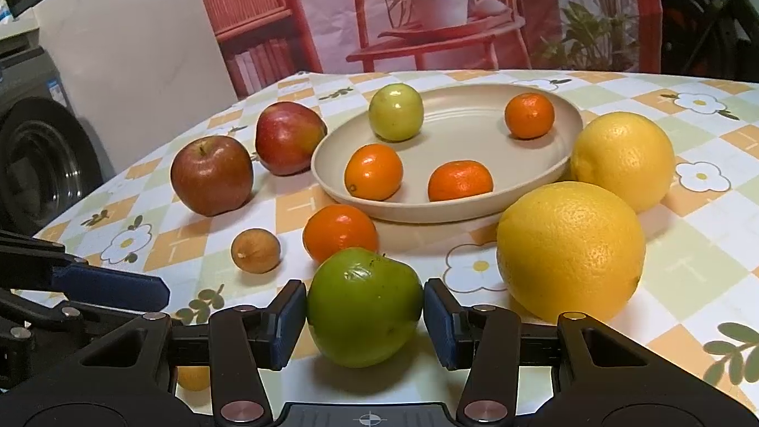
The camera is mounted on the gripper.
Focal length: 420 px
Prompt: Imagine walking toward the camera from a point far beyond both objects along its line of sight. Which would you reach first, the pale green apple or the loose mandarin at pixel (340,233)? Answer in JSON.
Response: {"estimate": "the pale green apple"}

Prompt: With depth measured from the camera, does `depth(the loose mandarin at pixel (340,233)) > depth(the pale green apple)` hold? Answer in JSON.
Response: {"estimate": "no"}

